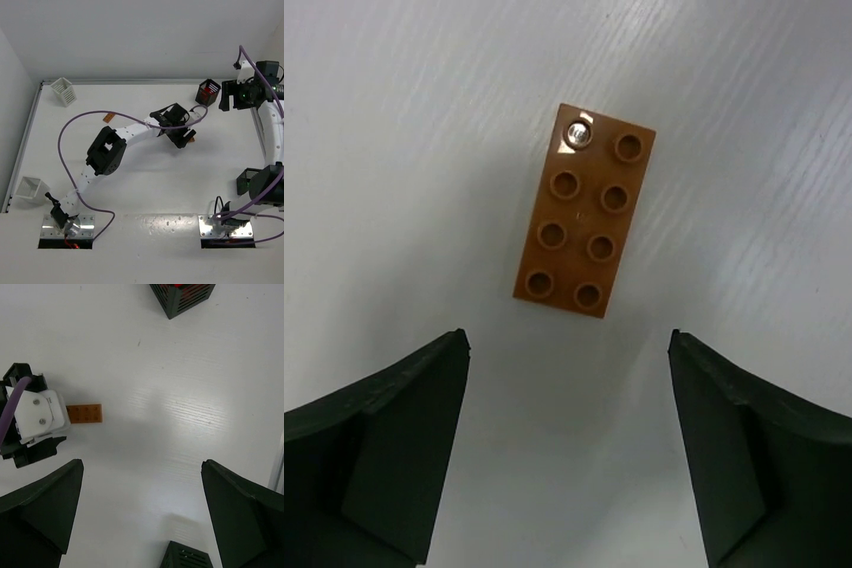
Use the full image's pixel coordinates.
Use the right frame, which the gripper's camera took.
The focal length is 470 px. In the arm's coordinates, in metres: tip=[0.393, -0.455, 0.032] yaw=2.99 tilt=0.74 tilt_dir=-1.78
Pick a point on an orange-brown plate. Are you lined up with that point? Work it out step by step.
Orange-brown plate: pixel (585, 210)
Where the gripper would land if lowered vertically: (566, 332)
Error right in the image ≈ 0.006 m
Error up in the image ≈ 0.041 m
Image right, in the arm's axes = (cos(yaw), sin(yaw)) = (cos(2.99), sin(2.99)) = (-0.989, 0.151)
Image up, in the arm's axes = (-sin(yaw), cos(yaw)) = (-0.151, -0.989)
Move = error right * image right + error up * image up = 0.006 * (-0.989, 0.151) + 0.041 * (-0.151, -0.989) = (-0.012, -0.040) m
New position = tip + move = (0.393, -0.455) + (-0.012, -0.040) = (0.381, -0.495) m
Distance to move = sqrt((-0.012)^2 + (-0.040)^2) = 0.042 m
Lined up (within 0.02 m)? 0.042 >= 0.02, so no
